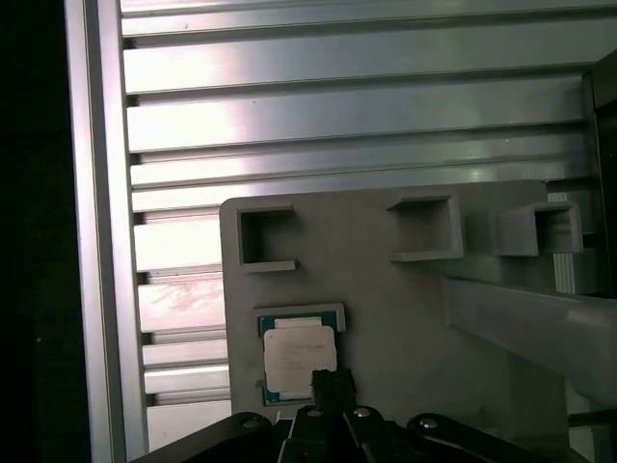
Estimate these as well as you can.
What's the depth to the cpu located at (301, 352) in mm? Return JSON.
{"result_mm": 230}
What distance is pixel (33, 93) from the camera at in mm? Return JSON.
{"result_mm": 1064}
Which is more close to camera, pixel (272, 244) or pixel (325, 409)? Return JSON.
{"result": "pixel (325, 409)"}
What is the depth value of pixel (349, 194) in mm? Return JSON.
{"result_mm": 249}
